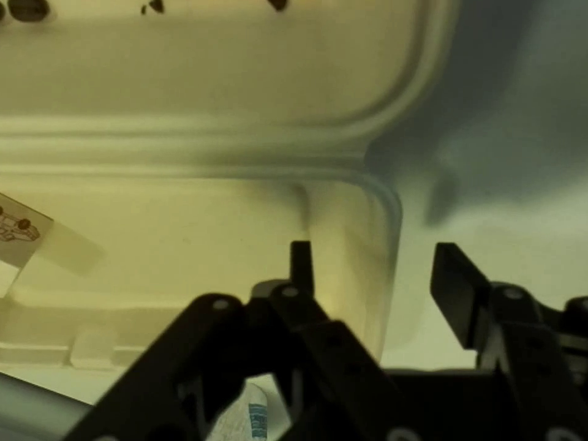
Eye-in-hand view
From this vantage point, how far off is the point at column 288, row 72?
5.2 in

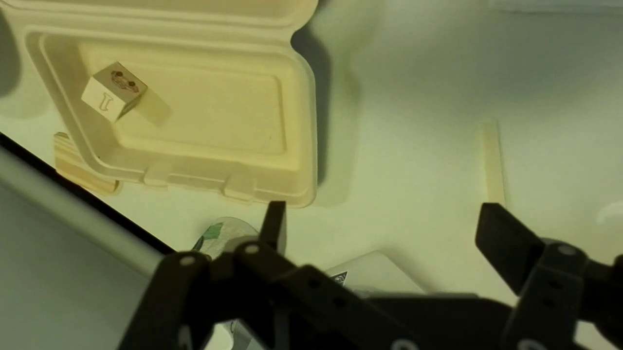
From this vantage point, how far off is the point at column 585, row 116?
9.5 in

